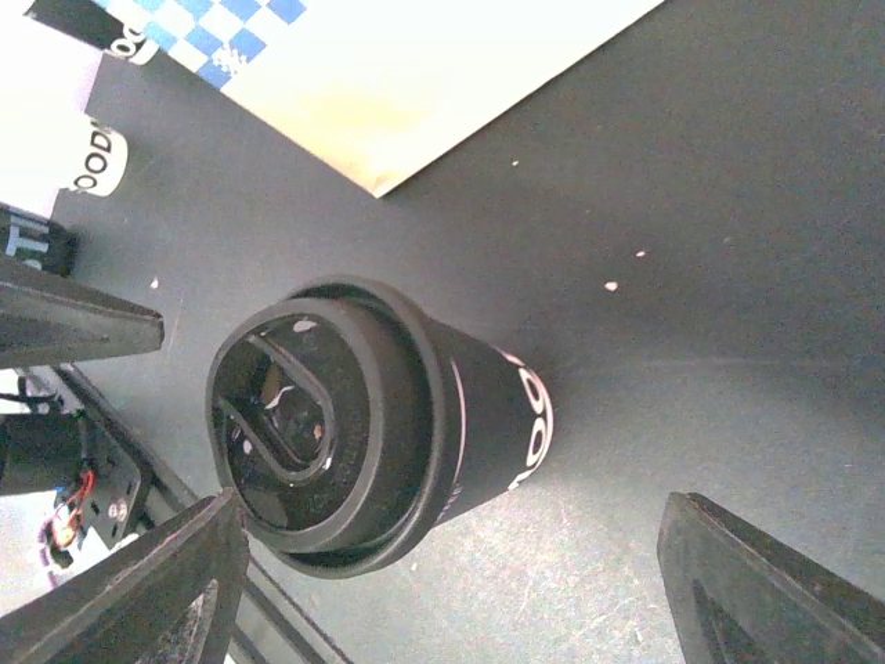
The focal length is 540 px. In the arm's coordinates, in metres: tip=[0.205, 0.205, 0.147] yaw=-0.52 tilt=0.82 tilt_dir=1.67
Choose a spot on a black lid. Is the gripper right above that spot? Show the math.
Black lid: at (361, 430)
Going straight down, the gripper lands at: (640, 473)
Offset right in the picture ≈ -0.040 m
Offset up in the picture ≈ 0.016 m
Picture right, in the arm's axes = (cos(yaw), sin(yaw)) = (cos(-0.52), sin(-0.52)) = (0.868, -0.497)
Picture up, in the arm's axes = (-sin(yaw), cos(yaw)) = (0.497, 0.868)
Move = offset right × picture right + offset up × picture up = -0.040 × (0.868, -0.497) + 0.016 × (0.497, 0.868) = (-0.027, 0.034) m
New position = tip + move = (0.205, 0.205) + (-0.027, 0.034) = (0.178, 0.239) m
Length of the move = √((-0.027)² + 0.034²) = 0.043 m
Lined up (within 0.02 m)? 0.043 ≥ 0.02, so no
